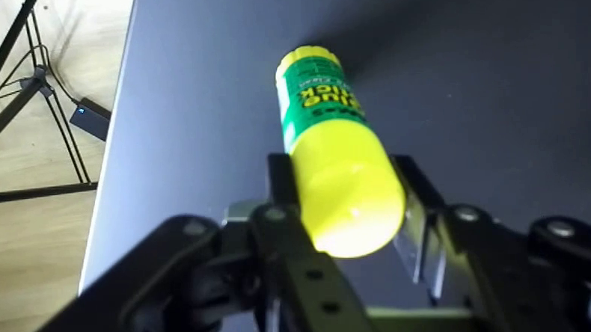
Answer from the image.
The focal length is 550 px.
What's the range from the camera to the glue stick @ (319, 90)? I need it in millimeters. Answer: The glue stick @ (319, 90) sits about 196 mm away.
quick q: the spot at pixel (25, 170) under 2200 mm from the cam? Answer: Yes
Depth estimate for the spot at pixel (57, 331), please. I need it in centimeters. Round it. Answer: The depth is 9 cm.
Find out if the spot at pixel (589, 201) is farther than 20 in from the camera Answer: No
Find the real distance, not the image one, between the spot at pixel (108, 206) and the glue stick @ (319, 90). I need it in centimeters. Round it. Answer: Roughly 15 cm in a straight line.
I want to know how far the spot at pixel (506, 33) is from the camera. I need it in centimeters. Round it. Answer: Close to 25 cm.
